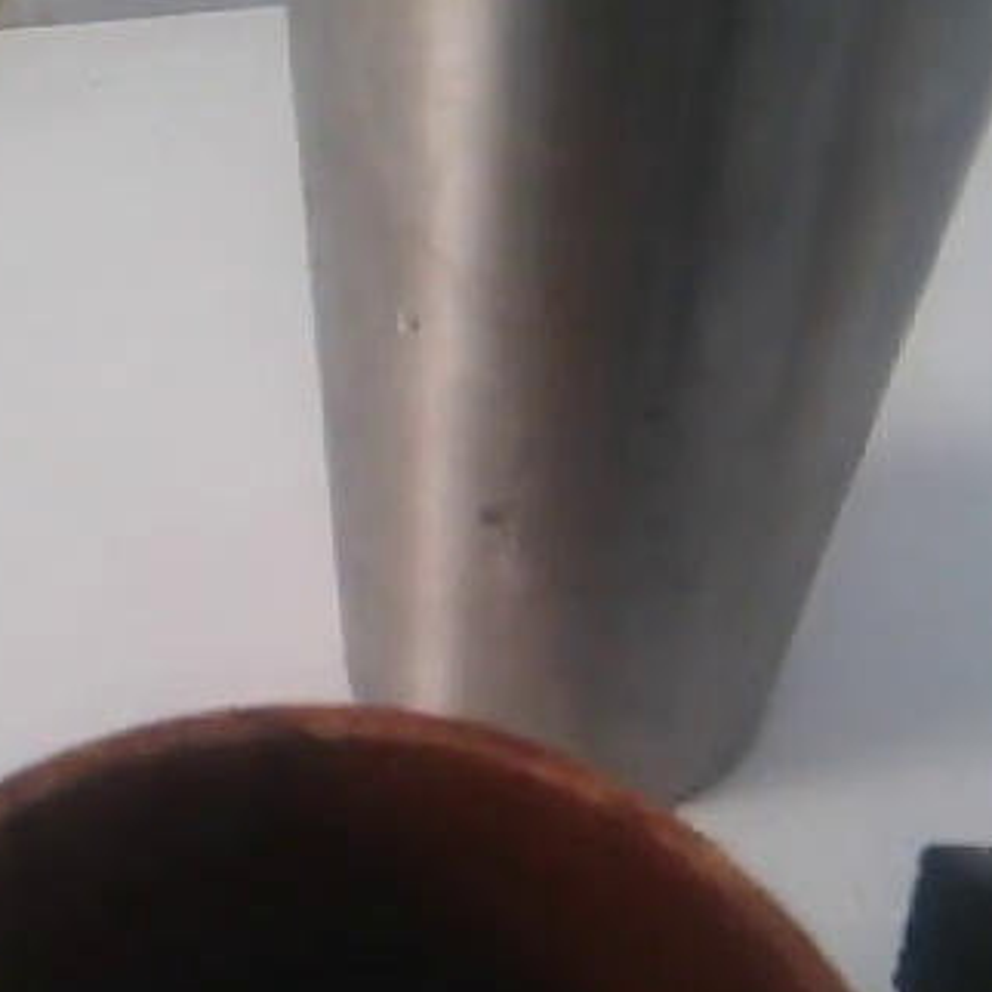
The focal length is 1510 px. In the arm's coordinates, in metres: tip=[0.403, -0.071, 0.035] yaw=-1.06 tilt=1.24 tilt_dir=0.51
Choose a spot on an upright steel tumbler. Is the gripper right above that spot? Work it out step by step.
Upright steel tumbler: at (636, 306)
Going straight down, the gripper lands at: (315, 922)
Gap right in the picture ~ 0.030 m
Gap up in the picture ~ 0.053 m
Picture right, in the arm's axes = (cos(yaw), sin(yaw)) = (cos(-1.06), sin(-1.06)) = (0.489, -0.872)
Picture up, in the arm's axes = (-sin(yaw), cos(yaw)) = (0.872, 0.489)
Move = gap right * picture right + gap up * picture up = 0.030 * (0.489, -0.872) + 0.053 * (0.872, 0.489) = (0.061, 0.000) m
Target = tip + move = (0.403, -0.071) + (0.061, 0.000) = (0.464, -0.071) m
Distance to move = sqrt(0.061**2 + 0.000**2) = 0.061 m
Lined up (within 0.02 m)? 0.061 >= 0.02, so no
